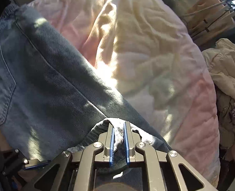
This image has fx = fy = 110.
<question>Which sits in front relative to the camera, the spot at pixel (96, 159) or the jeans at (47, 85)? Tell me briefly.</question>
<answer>The spot at pixel (96, 159) is the nearer one.</answer>
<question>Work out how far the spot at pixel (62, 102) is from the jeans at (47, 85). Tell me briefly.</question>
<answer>Straight line: 1.5 inches.</answer>
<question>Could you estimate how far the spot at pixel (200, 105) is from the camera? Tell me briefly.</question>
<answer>I'd estimate 8.5 inches.</answer>
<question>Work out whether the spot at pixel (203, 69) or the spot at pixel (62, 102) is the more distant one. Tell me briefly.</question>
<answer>The spot at pixel (203, 69), I'd say.</answer>
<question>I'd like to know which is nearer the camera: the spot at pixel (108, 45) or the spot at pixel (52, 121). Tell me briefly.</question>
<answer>Should be the spot at pixel (52, 121).</answer>
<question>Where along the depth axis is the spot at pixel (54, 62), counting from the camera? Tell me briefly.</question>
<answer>I'd say 5.1 inches.</answer>
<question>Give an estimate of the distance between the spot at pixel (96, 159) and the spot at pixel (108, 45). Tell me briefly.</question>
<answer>They're about 7.4 inches apart.</answer>
